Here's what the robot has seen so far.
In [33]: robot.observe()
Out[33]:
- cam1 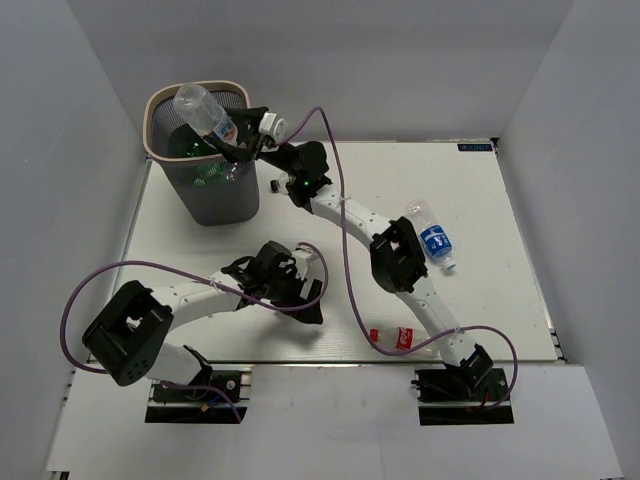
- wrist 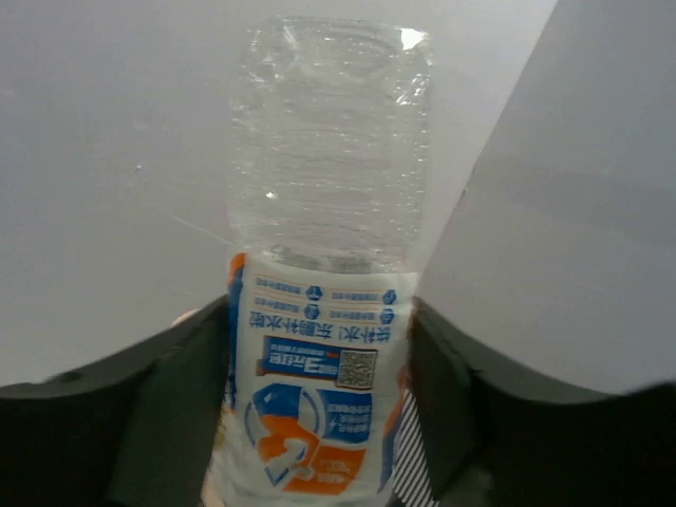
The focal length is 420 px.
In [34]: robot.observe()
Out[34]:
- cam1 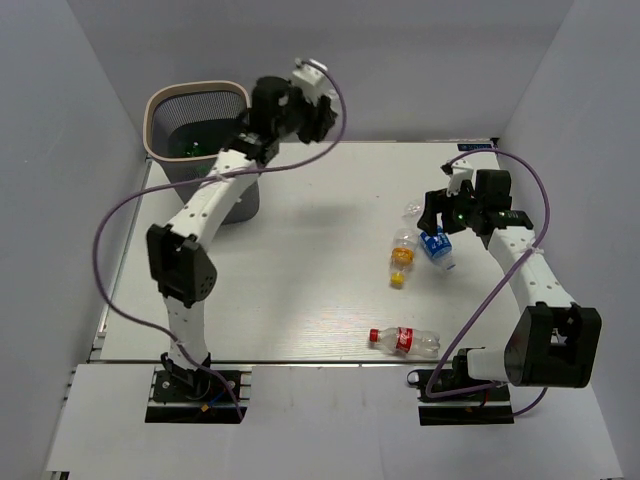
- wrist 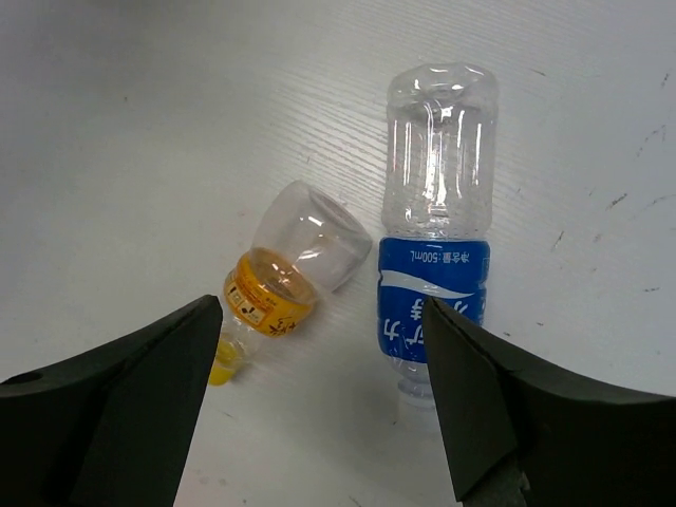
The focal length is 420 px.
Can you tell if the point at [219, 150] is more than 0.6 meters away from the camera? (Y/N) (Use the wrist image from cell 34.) N
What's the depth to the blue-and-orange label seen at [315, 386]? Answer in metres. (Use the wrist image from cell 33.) 0.119 meters
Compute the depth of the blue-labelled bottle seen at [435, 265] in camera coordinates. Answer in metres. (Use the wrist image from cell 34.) 0.221 meters
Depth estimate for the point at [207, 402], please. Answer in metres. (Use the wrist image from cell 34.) 0.311 meters
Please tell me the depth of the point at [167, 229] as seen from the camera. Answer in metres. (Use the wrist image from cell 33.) 0.473 meters
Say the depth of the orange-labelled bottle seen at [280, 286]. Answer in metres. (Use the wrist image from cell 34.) 0.246 meters
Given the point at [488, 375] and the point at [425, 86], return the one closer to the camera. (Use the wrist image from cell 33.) The point at [488, 375]
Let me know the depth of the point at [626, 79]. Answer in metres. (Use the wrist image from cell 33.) 0.455 meters
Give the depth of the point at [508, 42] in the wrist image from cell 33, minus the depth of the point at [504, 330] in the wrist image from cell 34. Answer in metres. 0.292 meters
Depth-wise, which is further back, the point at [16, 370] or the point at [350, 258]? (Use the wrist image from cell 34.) The point at [16, 370]
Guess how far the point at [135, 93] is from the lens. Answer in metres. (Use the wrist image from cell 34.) 0.311 meters
